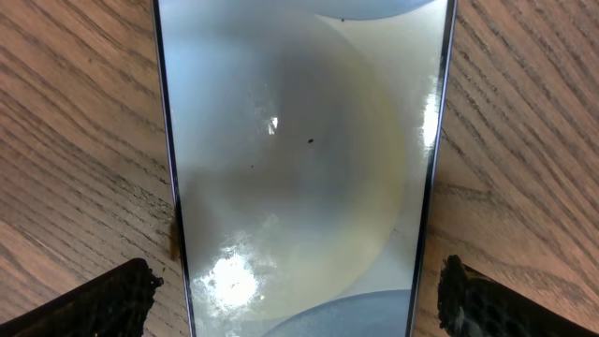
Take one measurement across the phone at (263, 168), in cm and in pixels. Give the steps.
Physical span: about 8.0 cm
Edges: (170, 168), (434, 168)
Span in the image = 434 - 170 = 264 px
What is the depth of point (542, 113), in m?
0.090
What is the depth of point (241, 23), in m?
0.080
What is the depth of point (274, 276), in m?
0.098
